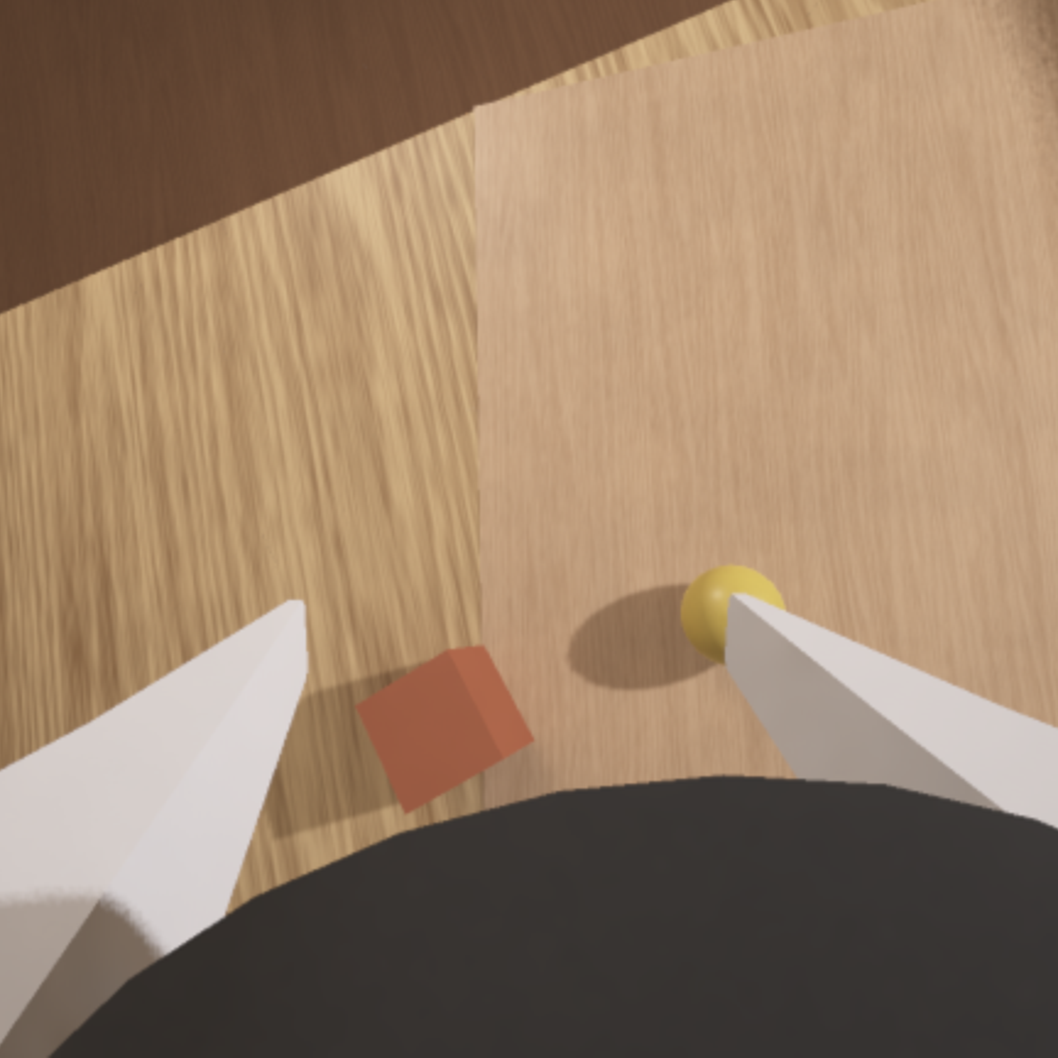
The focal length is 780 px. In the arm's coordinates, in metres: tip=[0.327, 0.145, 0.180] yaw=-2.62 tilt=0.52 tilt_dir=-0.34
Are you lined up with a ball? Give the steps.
Ball: pixel (711, 606)
Spot straight below the gripper: (665, 618)
Offset right in the picture: about 0.022 m
Offset up in the picture: about 0.005 m
Picture right, in the arm's axes = (cos(yaw), sin(yaw)) = (cos(-2.62), sin(-2.62)) = (-0.867, -0.498)
Picture up, in the arm's axes = (-sin(yaw), cos(yaw)) = (0.498, -0.867)
Move = offset right * picture right + offset up * picture up = 0.022 * (-0.867, -0.498) + 0.005 * (0.498, -0.867) = (-0.017, -0.015) m
New position = tip + move = (0.327, 0.145) + (-0.017, -0.015) = (0.310, 0.130) m
Length of the move = sqrt((-0.017)^2 + (-0.015)^2) = 0.023 m
Lined up (within 0.02 m)? 0.023 >= 0.02, so no
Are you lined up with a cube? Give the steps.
Cube: pixel (444, 723)
Spot straight below the gripper: (665, 618)
Offset right in the picture: about -0.091 m
Offset up in the picture: about -0.044 m
Picture right, in the arm's axes = (cos(yaw), sin(yaw)) = (cos(-2.62), sin(-2.62)) = (-0.867, -0.498)
Picture up, in the arm's axes = (-sin(yaw), cos(yaw)) = (0.498, -0.867)
Move = offset right * picture right + offset up * picture up = -0.091 * (-0.867, -0.498) + (-0.044) * (0.498, -0.867) = (0.057, 0.083) m
New position = tip + move = (0.327, 0.145) + (0.057, 0.083) = (0.384, 0.228) m
Length of the move = sqrt(0.057^2 + 0.083^2) = 0.101 m
Lined up (within 0.02 m)? 0.101 >= 0.02, so no
